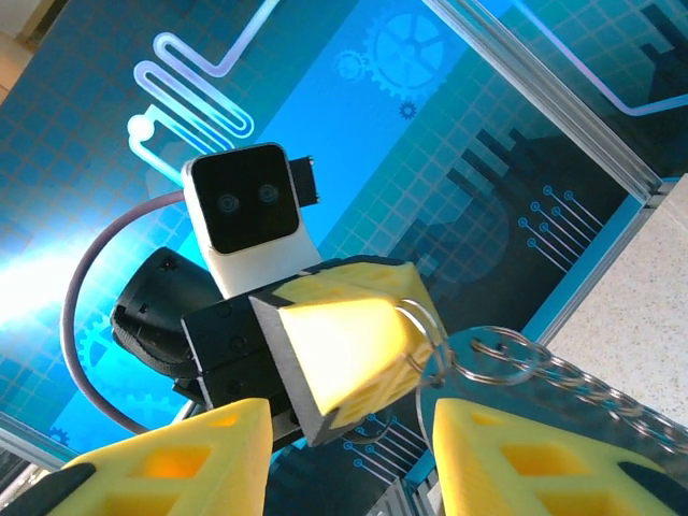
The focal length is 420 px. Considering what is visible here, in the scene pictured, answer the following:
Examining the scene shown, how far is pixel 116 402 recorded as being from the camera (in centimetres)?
74.2

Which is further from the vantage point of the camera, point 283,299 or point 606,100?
point 606,100

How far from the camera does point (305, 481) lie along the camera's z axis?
81.0 cm

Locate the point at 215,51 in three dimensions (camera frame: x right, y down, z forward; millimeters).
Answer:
(-208, -338, 669)

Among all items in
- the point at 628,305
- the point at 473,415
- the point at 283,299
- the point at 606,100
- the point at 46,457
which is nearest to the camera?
the point at 473,415

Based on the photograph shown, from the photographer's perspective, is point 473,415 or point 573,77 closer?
point 473,415

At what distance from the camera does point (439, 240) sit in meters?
0.767

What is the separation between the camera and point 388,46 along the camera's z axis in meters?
0.701

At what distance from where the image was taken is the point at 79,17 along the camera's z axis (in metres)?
0.633

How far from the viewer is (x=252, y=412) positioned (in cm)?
8.2

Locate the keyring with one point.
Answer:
(497, 355)

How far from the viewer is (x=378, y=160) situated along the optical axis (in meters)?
0.732

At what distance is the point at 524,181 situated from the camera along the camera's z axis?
76.6 cm

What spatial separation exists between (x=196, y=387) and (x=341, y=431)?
0.150m

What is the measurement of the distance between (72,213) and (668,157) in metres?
0.985

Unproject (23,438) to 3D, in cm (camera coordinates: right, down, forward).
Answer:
(-55.0, 30.0, 71.1)

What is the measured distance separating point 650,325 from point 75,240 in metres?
0.882

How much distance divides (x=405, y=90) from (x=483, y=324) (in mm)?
449
